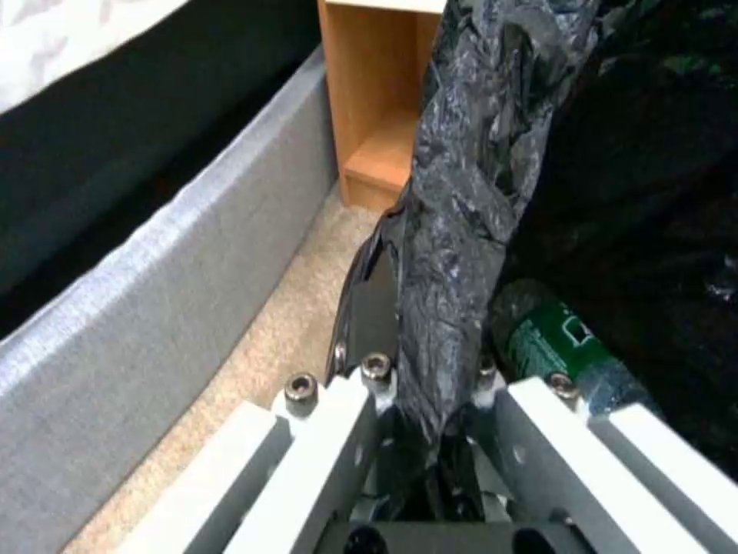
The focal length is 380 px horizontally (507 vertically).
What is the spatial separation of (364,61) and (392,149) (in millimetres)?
125

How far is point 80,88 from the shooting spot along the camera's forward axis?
0.359 meters

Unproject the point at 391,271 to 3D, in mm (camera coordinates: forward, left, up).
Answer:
(134, -8, 1)

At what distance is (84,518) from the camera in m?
0.425

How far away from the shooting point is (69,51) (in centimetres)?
32.8

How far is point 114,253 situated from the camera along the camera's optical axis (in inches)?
16.10

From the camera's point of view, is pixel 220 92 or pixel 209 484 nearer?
pixel 209 484

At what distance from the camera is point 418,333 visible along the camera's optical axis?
0.091 m

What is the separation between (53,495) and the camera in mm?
389

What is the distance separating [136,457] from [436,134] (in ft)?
1.679

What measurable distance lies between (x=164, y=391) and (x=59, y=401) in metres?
0.111

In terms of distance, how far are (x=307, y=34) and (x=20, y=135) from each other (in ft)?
1.407

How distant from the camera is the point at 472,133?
92 millimetres

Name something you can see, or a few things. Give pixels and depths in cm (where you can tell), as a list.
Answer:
- green label (555, 339)
- crinkly black bag (469, 178): 9.1 cm

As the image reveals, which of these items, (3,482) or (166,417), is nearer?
(3,482)

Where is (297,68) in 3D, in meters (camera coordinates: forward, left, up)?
(0.629, 0.119, 0.262)

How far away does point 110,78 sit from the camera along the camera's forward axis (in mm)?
380

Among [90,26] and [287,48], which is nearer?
[90,26]
